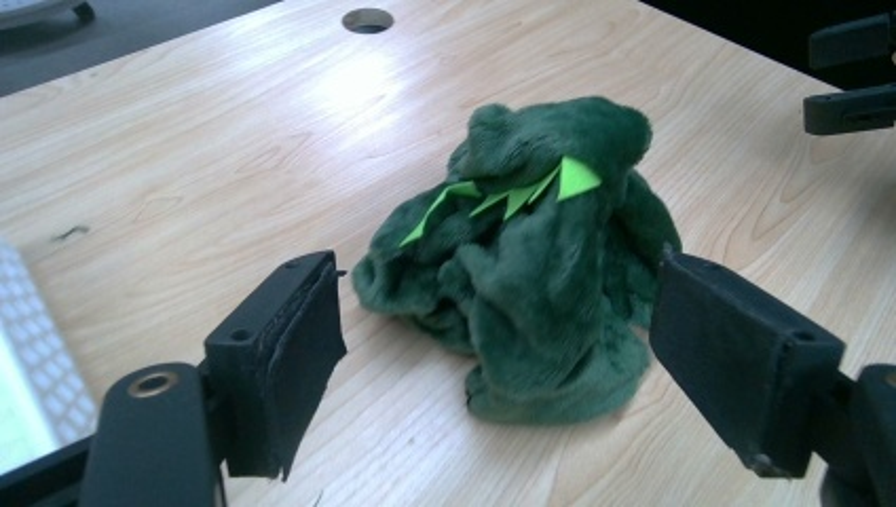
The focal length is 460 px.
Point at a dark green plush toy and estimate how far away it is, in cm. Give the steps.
Position in the image: (512, 260)
Edge pixels: (471, 353), (649, 136)
Size in pixels = √((649 − 471)² + (353 − 136)²) = 281 px
Real size ≈ 11.3 cm
Distance = focal length × real size / size in pixels = 460 × 11.3 / 281 = 18.5 cm
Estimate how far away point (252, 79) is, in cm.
37.6
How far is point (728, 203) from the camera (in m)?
0.316
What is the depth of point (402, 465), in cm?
21.0
